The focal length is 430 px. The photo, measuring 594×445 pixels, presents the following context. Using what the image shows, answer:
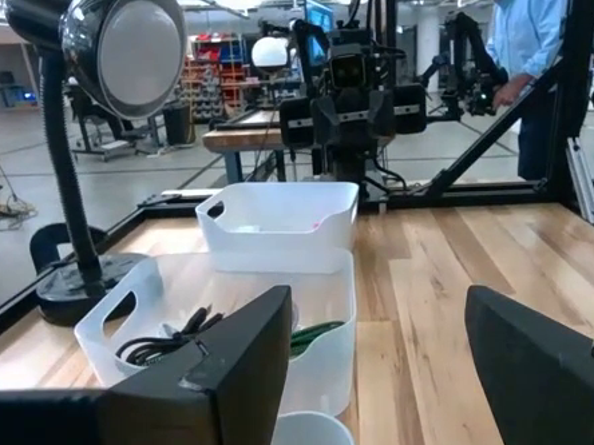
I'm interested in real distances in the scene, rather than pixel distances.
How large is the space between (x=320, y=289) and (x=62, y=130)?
333mm

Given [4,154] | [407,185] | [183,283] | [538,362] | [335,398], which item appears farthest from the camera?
[4,154]

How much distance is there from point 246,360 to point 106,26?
0.408 metres

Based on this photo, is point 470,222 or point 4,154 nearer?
point 470,222

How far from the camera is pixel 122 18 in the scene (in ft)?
1.323

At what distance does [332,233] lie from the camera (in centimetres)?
51.7

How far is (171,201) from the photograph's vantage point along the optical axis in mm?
864

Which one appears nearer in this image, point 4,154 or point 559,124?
point 559,124

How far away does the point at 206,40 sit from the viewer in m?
4.790

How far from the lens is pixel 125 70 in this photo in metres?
0.426

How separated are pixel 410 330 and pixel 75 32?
407mm

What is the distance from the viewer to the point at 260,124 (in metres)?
2.040

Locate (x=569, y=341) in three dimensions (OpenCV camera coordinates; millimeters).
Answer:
(47, 21, 70)

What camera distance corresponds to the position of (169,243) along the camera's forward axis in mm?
690

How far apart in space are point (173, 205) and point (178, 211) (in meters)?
0.026

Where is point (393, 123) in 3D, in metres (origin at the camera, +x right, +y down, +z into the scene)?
(0.127, -0.129, 0.560)

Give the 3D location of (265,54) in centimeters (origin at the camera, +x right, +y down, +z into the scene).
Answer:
(-18.5, -103.0, 271.5)

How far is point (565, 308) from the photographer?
41.4cm

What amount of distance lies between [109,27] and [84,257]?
0.273 metres

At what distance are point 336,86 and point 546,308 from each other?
36.7cm

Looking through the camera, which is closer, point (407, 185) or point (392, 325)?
point (392, 325)

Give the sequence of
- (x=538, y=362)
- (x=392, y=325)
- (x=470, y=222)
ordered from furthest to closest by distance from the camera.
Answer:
1. (x=470, y=222)
2. (x=392, y=325)
3. (x=538, y=362)

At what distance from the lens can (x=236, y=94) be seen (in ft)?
16.216
